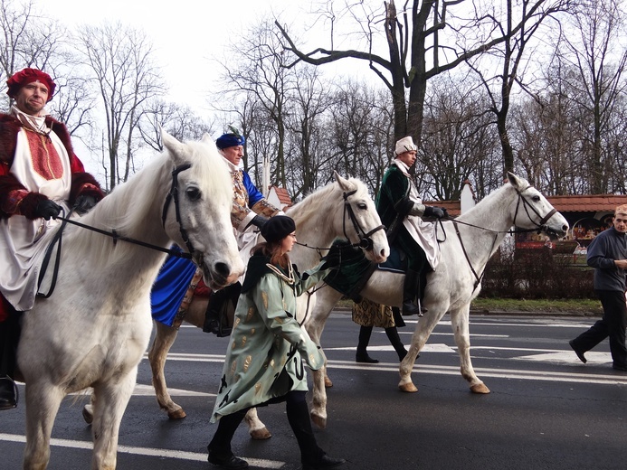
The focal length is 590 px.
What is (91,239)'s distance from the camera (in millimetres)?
3441

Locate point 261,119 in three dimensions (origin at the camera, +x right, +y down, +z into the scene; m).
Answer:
(-4.17, -9.17, 47.12)

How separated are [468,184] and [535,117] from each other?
1302cm

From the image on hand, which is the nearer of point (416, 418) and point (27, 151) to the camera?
point (27, 151)

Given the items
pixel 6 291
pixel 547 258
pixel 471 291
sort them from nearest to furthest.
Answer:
pixel 6 291 → pixel 471 291 → pixel 547 258

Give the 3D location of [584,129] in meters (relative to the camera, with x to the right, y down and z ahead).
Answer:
(15.81, -6.16, 34.66)

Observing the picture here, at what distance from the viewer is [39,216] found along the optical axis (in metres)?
3.42

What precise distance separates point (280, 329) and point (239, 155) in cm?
228

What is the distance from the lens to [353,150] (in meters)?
47.3

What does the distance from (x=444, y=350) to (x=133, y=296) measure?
7288mm

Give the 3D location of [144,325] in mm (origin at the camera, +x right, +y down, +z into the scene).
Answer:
(-975, 524, 3418)

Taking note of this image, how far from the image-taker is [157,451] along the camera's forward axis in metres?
4.78

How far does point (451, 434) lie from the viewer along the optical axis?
5234 mm

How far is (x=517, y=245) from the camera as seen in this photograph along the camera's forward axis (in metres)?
16.0

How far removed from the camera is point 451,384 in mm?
7230

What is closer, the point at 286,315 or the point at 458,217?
the point at 286,315

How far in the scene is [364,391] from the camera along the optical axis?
6.88m

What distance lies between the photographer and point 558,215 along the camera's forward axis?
785cm

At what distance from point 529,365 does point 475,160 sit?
22.7 metres

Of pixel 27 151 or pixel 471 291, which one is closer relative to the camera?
pixel 27 151

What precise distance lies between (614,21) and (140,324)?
23.7 meters

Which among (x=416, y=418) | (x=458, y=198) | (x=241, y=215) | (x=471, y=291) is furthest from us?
(x=458, y=198)

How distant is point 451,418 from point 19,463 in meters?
3.79
